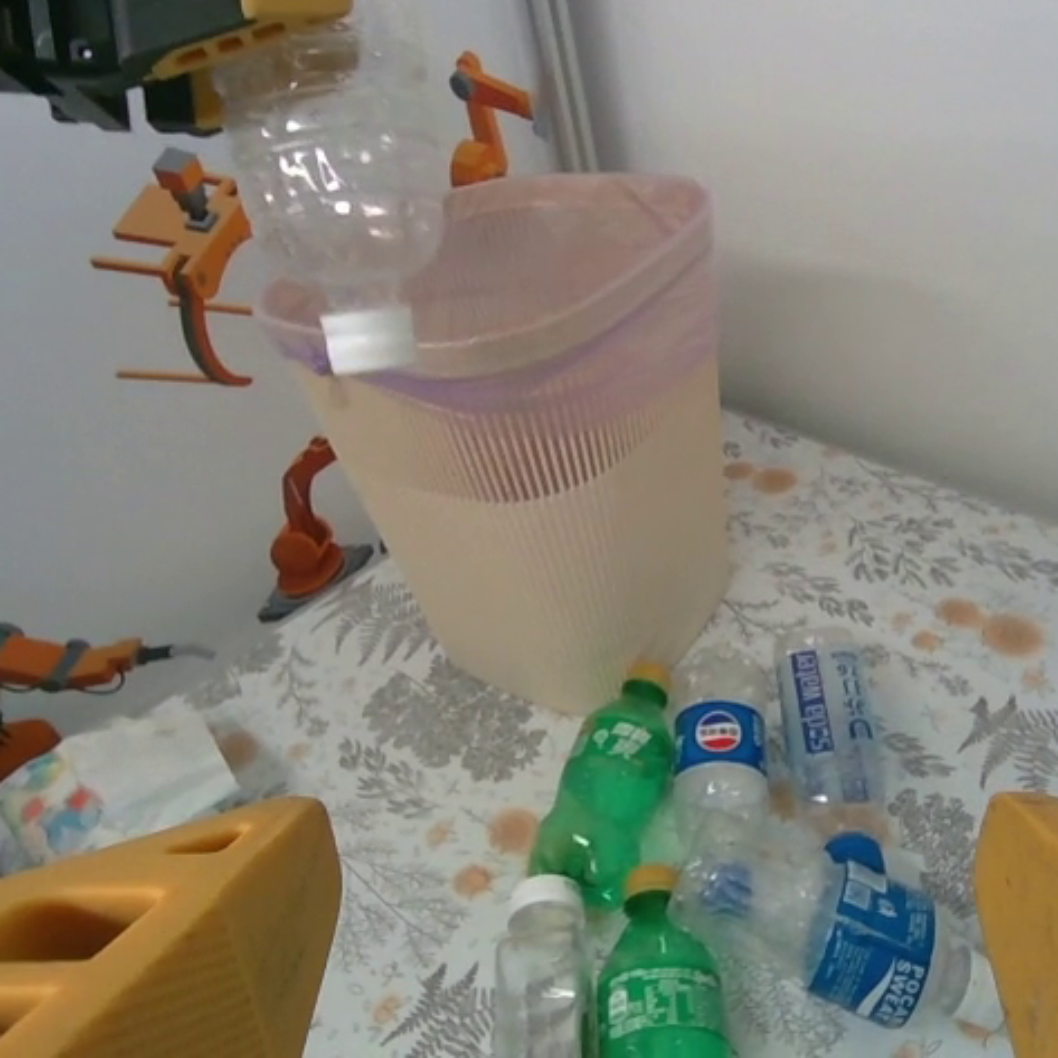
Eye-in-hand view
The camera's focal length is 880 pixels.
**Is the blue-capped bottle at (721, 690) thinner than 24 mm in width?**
Nope

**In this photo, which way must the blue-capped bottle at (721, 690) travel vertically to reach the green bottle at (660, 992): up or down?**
down

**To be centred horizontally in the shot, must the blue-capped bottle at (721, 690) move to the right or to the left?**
left

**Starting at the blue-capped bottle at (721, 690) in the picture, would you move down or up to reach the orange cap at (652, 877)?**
down

